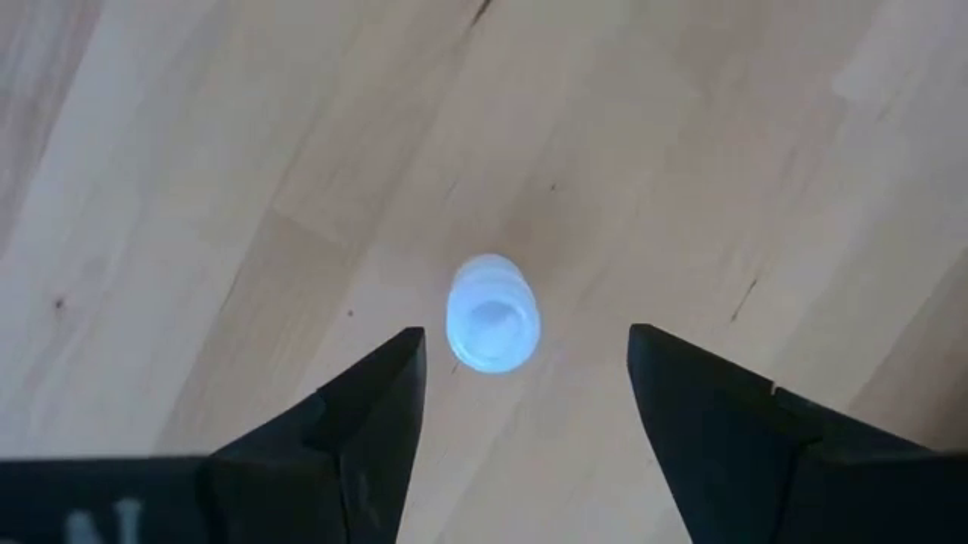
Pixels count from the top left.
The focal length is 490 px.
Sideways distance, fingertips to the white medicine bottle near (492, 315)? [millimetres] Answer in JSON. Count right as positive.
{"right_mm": -8}

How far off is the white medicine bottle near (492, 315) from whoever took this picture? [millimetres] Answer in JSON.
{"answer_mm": 158}

